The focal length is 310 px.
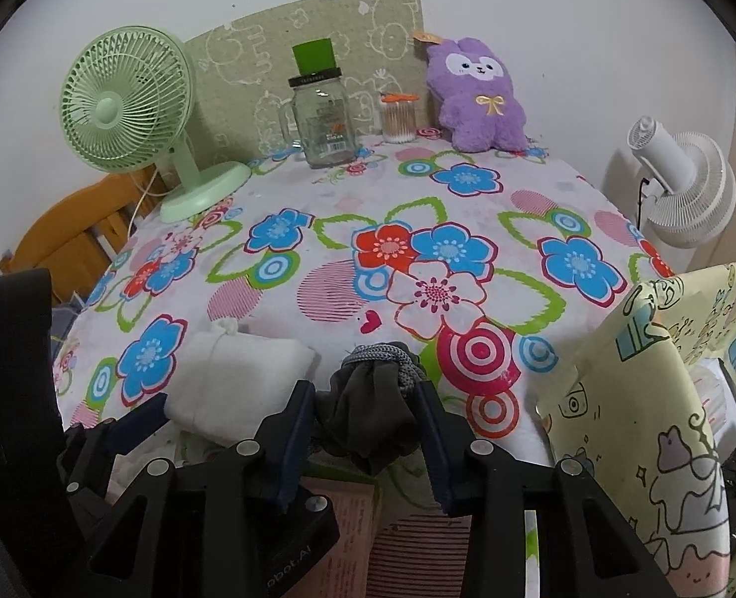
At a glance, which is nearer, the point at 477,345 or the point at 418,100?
the point at 477,345

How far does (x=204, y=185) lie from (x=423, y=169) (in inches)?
13.20

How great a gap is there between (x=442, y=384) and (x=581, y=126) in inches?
26.36

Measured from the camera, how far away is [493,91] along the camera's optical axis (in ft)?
1.117

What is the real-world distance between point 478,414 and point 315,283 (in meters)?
0.155

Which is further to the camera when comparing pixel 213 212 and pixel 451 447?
pixel 213 212

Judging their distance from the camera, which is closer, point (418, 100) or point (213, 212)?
point (213, 212)

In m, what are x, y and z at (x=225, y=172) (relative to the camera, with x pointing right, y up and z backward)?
(-0.233, 0.212, -0.438)

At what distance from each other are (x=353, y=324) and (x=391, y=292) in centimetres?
3.7

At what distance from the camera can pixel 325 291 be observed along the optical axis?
23.1 cm

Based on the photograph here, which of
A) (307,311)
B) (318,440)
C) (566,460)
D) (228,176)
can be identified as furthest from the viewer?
(228,176)

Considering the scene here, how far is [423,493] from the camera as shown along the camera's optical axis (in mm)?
125

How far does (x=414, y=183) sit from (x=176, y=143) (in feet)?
1.199

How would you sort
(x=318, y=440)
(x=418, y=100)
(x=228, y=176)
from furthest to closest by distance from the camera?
(x=418, y=100)
(x=228, y=176)
(x=318, y=440)

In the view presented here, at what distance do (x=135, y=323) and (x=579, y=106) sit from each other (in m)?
0.829

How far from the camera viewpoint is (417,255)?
0.244 meters

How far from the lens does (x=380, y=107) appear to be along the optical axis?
41.0 cm

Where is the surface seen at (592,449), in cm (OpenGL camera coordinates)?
(8.4, -5.5, -8.1)

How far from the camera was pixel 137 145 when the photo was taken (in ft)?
0.907

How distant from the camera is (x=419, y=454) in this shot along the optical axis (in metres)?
0.140

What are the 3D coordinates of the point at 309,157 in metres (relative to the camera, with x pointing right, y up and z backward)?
(-0.083, 0.203, -0.401)

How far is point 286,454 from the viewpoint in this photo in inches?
2.96

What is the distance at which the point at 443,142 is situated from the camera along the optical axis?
42.9cm
